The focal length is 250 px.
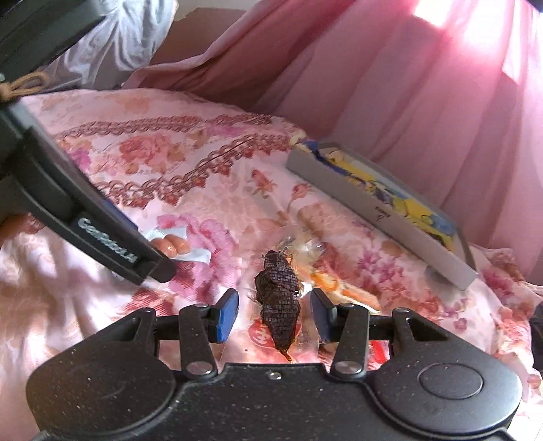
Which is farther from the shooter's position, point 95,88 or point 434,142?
point 434,142

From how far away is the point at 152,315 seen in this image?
8.2 cm

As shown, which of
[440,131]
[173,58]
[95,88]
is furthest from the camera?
[173,58]

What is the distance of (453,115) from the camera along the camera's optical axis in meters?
0.483

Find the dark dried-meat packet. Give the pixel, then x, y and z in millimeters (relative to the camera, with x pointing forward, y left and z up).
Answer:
(278, 299), at (134, -2, -35)

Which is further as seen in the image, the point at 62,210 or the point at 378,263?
the point at 378,263

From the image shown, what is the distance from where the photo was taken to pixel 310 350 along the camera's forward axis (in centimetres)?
21.2

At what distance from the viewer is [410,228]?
0.318 metres

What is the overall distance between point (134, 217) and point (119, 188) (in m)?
0.048

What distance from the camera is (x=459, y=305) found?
0.293 m

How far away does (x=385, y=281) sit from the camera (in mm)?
305

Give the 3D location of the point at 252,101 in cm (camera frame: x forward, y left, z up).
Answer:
(70.6, 6.9, 40.8)

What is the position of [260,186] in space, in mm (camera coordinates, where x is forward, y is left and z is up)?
(354, 20, 67)

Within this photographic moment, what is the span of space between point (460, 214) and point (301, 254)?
0.589 metres

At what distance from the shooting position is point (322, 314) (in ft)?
0.353

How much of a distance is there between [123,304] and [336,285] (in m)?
0.198

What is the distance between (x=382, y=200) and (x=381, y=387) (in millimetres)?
430

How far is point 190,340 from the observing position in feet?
0.226
